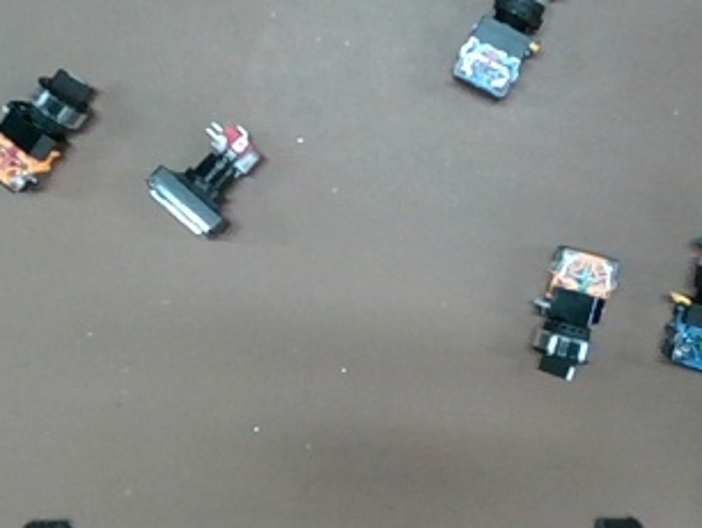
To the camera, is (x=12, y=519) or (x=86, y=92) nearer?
(x=86, y=92)

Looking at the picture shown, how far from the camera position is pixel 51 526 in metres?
0.153

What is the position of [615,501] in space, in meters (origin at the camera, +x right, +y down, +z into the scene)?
(0.165, 0.147, 0.549)

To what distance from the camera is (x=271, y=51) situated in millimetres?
544

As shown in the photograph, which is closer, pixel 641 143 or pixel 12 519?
pixel 641 143

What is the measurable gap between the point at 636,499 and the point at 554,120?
0.240 meters

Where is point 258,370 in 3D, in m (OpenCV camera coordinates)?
(-0.057, 0.066, 0.563)

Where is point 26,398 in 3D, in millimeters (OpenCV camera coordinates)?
(-207, 85, 579)

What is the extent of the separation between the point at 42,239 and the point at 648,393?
390 millimetres

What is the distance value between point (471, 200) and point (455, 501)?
0.617 feet

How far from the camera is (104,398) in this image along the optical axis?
1.885 ft

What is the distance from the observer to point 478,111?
1.757 feet

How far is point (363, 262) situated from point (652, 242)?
17.7 centimetres

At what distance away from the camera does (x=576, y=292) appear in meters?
0.522

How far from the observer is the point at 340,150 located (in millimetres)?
545

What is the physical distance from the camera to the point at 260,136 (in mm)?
549

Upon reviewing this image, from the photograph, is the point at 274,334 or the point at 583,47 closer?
the point at 583,47

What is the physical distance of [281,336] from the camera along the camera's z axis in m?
0.560

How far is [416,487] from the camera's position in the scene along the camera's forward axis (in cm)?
56.1

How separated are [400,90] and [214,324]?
0.186 metres

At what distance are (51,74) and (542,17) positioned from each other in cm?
30.4
